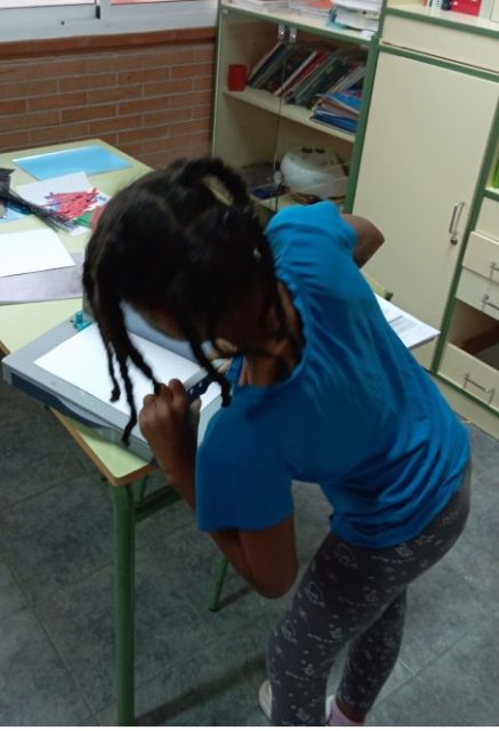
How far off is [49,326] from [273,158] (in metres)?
2.22

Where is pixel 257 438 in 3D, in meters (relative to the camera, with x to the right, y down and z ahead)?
(0.01, 0.08, 0.80)

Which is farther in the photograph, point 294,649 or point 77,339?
point 77,339

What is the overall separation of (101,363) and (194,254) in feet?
1.96

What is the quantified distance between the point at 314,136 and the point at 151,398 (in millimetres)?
2507

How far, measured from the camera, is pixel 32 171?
208cm

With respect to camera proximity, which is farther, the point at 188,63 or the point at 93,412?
the point at 188,63

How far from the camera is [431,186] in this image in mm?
2338

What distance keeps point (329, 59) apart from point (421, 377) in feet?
7.07

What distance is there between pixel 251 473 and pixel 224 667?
39.7 inches

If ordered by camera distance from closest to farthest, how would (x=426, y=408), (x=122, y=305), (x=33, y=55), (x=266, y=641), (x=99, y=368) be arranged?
(x=122, y=305) < (x=426, y=408) < (x=99, y=368) < (x=266, y=641) < (x=33, y=55)

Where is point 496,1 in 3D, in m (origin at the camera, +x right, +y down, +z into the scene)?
(0.77, -1.13, 2.17)

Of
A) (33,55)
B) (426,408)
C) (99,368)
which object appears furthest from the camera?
(33,55)

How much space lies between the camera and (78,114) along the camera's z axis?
9.23ft

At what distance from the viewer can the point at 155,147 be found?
3115mm

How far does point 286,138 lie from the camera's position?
10.6 ft

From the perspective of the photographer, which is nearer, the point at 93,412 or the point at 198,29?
the point at 93,412

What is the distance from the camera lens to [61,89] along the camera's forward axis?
8.91 ft

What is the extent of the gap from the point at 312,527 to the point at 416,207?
1.16 metres

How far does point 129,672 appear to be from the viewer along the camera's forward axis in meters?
1.37

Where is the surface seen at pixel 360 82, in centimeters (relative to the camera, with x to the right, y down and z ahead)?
(44, -111, 274)

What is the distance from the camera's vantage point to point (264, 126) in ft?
10.9

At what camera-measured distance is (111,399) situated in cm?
113
